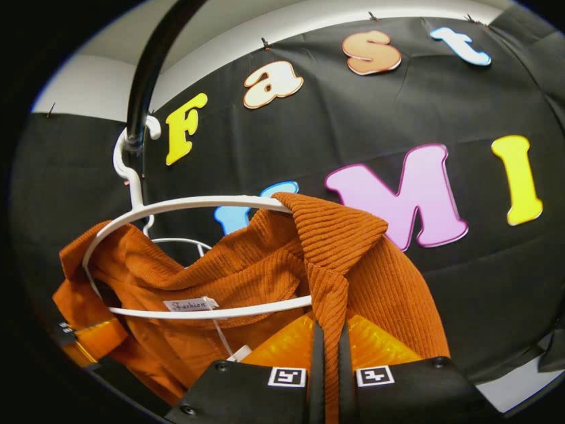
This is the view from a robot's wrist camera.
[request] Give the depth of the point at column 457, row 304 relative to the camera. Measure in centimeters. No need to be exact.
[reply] About 41 centimeters
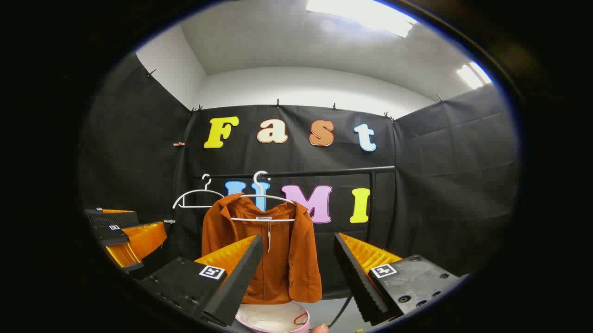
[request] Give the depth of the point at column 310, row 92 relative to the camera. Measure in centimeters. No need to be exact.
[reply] About 186 centimeters
